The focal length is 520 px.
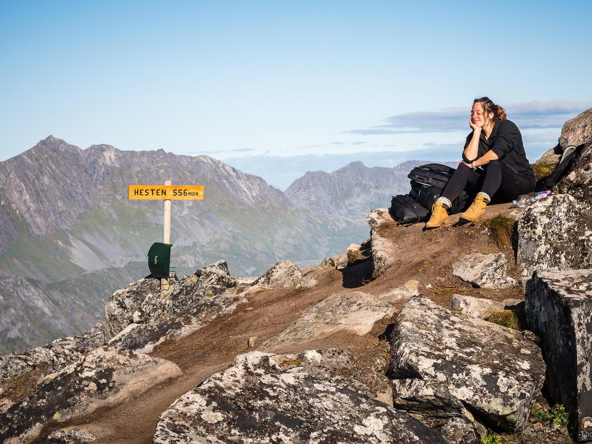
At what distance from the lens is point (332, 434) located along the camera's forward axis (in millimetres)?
6828

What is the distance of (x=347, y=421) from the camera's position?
7085 mm

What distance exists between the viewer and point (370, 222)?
17.1m

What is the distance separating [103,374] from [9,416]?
171 cm

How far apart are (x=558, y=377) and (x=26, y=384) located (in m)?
19.8

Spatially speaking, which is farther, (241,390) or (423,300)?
(423,300)

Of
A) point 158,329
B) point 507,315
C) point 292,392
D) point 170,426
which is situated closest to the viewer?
point 170,426

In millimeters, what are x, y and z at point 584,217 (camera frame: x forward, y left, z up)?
(10924, -6087, 97)

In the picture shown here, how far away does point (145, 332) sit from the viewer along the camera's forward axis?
57.3 feet

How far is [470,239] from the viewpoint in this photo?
12787mm

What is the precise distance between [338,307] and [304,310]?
2269 millimetres

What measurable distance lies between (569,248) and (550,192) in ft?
5.26

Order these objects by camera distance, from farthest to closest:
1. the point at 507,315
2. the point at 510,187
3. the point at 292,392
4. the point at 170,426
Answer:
1. the point at 510,187
2. the point at 507,315
3. the point at 292,392
4. the point at 170,426

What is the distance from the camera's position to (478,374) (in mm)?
7711

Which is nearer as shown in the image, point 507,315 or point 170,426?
point 170,426

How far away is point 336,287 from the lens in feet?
52.5

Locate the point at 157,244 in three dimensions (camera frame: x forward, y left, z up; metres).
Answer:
(22.89, 6.02, -0.98)

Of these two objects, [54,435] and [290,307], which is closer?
[54,435]

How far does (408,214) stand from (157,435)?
1099 cm

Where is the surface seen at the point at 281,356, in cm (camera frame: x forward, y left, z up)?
(900, 26, -231)

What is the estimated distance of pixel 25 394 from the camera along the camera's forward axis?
1924cm

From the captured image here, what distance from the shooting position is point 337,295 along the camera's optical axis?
12.3m

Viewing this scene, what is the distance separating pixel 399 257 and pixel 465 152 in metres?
3.37
